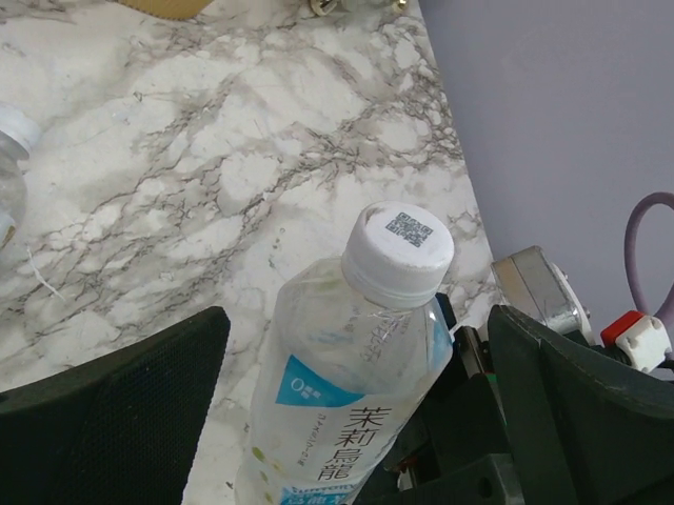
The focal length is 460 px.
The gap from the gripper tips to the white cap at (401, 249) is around 3.6 centimetres.
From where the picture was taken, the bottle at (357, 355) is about 13.6 centimetres away.
